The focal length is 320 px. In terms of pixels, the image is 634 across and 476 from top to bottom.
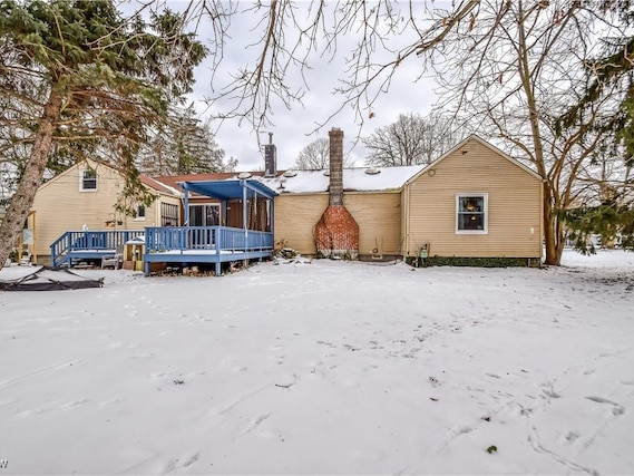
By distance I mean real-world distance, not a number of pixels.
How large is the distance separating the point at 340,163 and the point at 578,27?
37.9 ft

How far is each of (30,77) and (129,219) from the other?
8.42m

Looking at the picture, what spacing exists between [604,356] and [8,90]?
33.5 ft

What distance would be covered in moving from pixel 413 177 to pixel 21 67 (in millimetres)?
11622

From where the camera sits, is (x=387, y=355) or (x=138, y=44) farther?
(x=138, y=44)

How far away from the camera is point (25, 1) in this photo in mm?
5480

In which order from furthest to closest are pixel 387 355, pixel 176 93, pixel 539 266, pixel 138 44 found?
pixel 539 266
pixel 138 44
pixel 176 93
pixel 387 355

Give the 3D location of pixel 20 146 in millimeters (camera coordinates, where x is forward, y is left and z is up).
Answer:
(7537, 7418, 2281)

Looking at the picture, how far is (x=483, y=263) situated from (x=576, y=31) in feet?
32.2

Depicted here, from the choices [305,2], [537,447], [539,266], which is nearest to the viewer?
[537,447]

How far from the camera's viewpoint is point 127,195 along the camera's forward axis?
8771 mm

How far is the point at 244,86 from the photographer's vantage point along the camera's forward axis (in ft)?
8.36

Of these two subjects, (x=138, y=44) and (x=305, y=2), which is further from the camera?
(x=138, y=44)

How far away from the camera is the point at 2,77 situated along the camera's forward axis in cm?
624

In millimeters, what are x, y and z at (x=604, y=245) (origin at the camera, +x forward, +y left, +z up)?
(8169, -7070, -195)

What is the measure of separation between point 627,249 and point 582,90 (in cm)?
442

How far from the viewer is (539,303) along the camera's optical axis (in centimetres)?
593

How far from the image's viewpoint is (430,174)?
40.8ft

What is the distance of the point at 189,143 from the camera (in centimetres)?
763

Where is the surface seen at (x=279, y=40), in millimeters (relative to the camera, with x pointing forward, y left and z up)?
(2537, 312, 1590)

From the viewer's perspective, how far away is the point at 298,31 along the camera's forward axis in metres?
2.53

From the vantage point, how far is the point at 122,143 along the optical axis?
7815 millimetres
